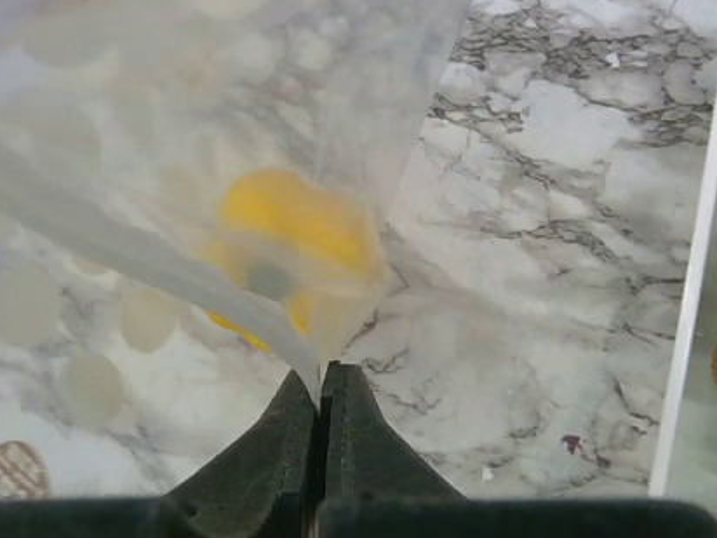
| depth at the spot at pixel (636, 65) | 349 mm |
| nearer item, the spot at pixel (632, 404) vs the spot at pixel (72, 295) | the spot at pixel (632, 404) |
| shallower of the spot at pixel (54, 352) and the spot at pixel (390, 342) | the spot at pixel (390, 342) |
| lens-to-spot at pixel (569, 300) distance | 345 mm |
| the spot at pixel (275, 401) observed depth | 117 mm |
| estimated 3D distance, the spot at pixel (636, 65) to the spot at pixel (54, 352) | 400 mm |
| spatial distance the spot at pixel (632, 404) to the spot at pixel (569, 300) | 59 mm |
